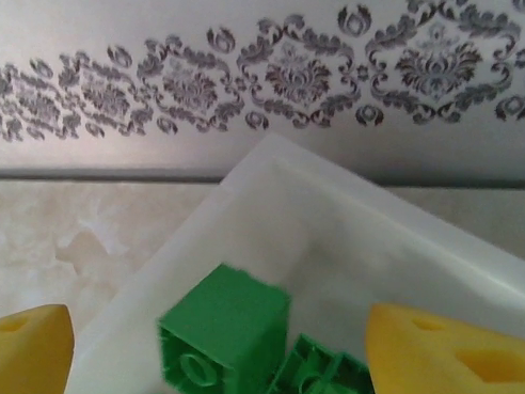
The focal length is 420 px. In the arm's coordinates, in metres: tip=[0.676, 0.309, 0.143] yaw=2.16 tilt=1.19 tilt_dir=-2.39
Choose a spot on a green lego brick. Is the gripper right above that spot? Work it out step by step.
Green lego brick: at (319, 383)
Where the gripper would land: (297, 392)
Gap right in the image ≈ 0.012 m
Gap up in the image ≈ -0.002 m
Image right, in the arm's axes = (cos(yaw), sin(yaw)) = (cos(2.16), sin(2.16)) = (-0.556, 0.831)
Image up, in the arm's axes = (-sin(yaw), cos(yaw)) = (-0.831, -0.556)
Move = gap right · image right + gap up · image up = 0.012 · (-0.556, 0.831) + (-0.002) · (-0.831, -0.556) = (-0.005, 0.011) m
New position = tip + move = (0.676, 0.309) + (-0.005, 0.011) = (0.671, 0.320) m
Length of the move = √((-0.005)² + 0.011²) = 0.012 m
Lined up (within 0.02 m)? 0.012 < 0.02, so yes
